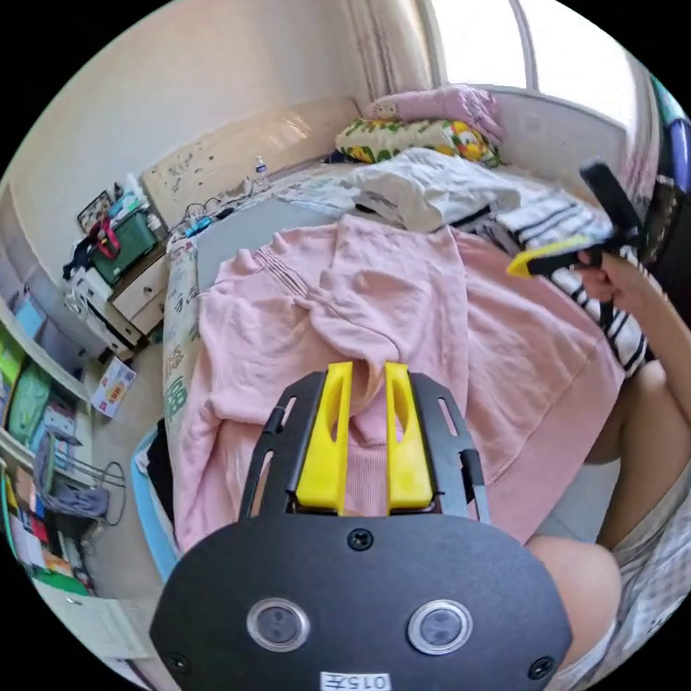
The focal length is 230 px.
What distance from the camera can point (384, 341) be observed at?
29.1 centimetres

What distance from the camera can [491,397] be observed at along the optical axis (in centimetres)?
23.2

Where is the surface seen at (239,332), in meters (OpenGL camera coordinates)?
(-0.212, 0.027, -0.431)

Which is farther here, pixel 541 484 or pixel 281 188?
pixel 281 188

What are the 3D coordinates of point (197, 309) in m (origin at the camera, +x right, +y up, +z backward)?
(-0.461, 0.116, -0.626)

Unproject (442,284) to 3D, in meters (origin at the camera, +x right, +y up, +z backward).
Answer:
(0.157, 0.101, -0.345)

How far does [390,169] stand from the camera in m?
0.60

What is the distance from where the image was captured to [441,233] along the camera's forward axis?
0.43 m

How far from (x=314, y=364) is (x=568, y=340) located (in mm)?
396

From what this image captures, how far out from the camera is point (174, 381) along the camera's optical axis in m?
0.47

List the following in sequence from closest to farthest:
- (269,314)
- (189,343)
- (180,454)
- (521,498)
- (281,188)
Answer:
1. (521,498)
2. (180,454)
3. (269,314)
4. (189,343)
5. (281,188)

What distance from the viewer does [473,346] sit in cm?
26.9

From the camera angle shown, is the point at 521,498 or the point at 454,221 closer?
the point at 521,498

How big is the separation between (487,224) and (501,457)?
0.47 meters

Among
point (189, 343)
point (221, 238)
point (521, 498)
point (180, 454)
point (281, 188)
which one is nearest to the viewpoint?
point (521, 498)

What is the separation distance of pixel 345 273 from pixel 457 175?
499 mm

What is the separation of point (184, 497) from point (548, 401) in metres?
0.52

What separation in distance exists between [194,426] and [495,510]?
0.40 meters

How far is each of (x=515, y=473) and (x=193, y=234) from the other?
1.91 m

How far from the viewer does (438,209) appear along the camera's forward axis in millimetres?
494

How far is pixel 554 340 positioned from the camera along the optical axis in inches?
9.92

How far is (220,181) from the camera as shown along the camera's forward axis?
5.064 ft

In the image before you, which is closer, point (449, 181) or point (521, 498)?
point (521, 498)
